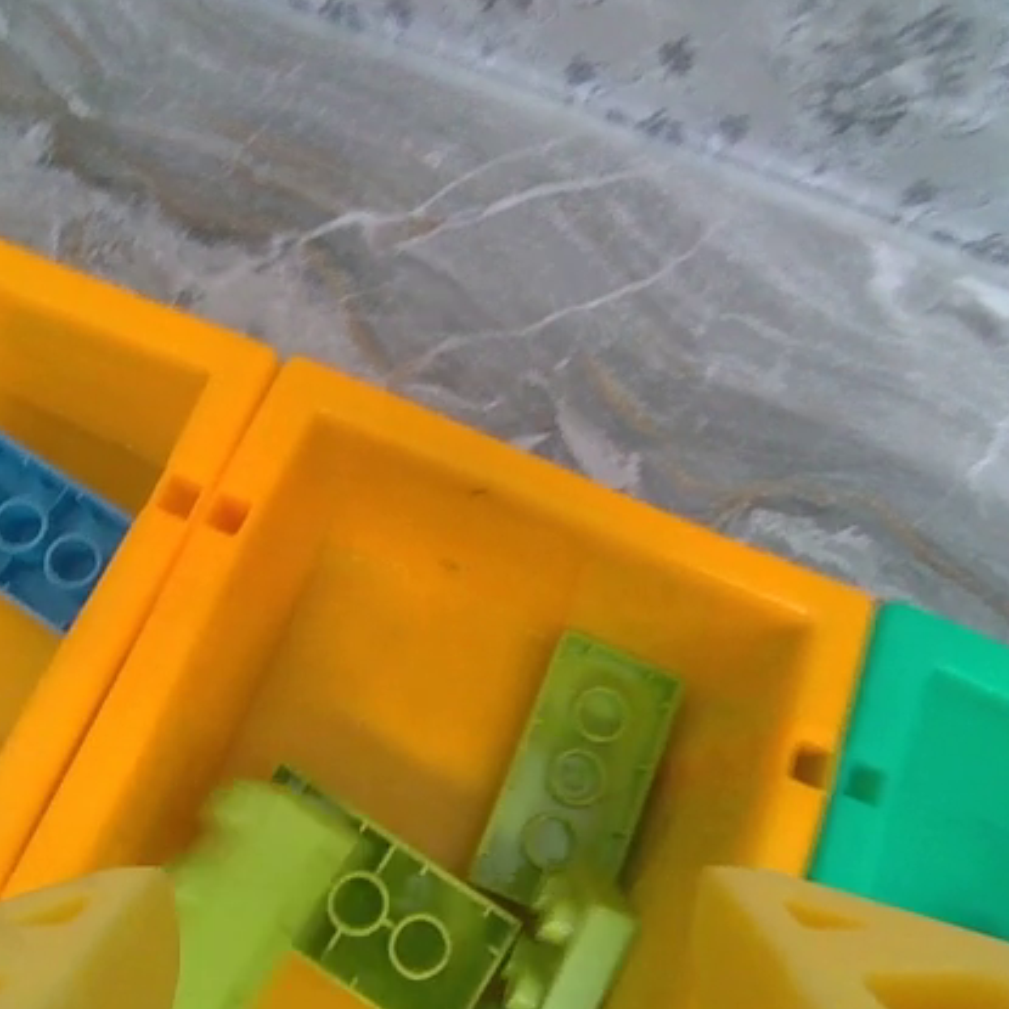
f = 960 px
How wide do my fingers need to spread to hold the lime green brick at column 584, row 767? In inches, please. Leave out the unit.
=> 1.2
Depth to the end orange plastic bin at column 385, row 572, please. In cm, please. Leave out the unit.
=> 24.1
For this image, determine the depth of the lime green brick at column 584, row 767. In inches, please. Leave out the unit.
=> 8.8
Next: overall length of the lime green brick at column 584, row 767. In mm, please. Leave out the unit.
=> 61
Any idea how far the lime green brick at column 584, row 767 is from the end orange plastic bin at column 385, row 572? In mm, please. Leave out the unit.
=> 68
